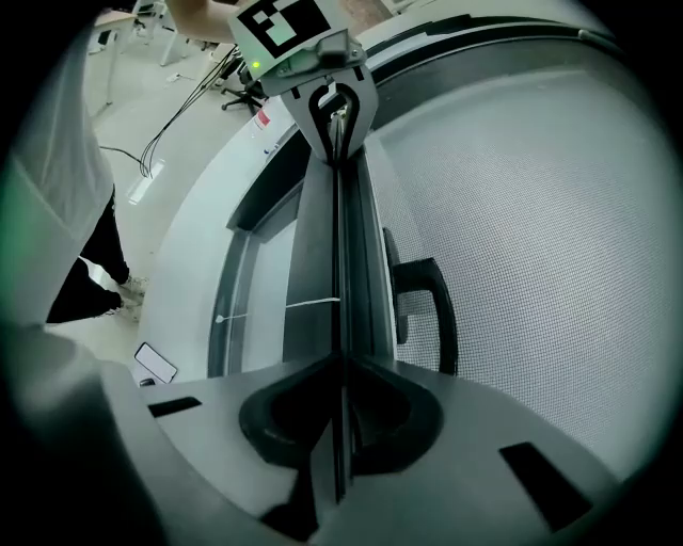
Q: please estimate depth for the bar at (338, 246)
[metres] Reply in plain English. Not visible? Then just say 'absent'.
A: The distance between the lens and the bar at (338, 246) is 0.141 metres.
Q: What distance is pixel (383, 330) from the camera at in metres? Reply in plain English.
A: Looking through the camera, pixel (383, 330) is about 0.113 metres away.
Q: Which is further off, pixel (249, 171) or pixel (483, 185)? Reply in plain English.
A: Of the two, pixel (249, 171) and pixel (483, 185), the farther is pixel (249, 171).
